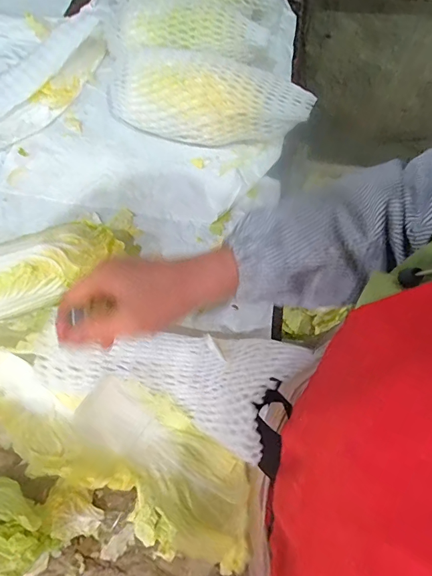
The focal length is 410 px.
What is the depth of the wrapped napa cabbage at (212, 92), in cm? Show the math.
Opposite edges: (116, 71), (308, 118)
Physical size ≈ 28.3 cm
Apparent size = √((308 - 116)² + (118 - 71)²) = 198 px
Depth = focal length · physical size / apparent size = 410 · 28.3 / 198 = 58.6 cm
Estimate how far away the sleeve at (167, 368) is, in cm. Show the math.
Opposite edges: (36, 361), (262, 447)
Physical size ≈ 24.0 cm
Apparent size = √((262 - 36)² + (447 - 361)²) = 242 px
Depth = focal length · physical size / apparent size = 410 · 24.0 / 242 = 40.7 cm
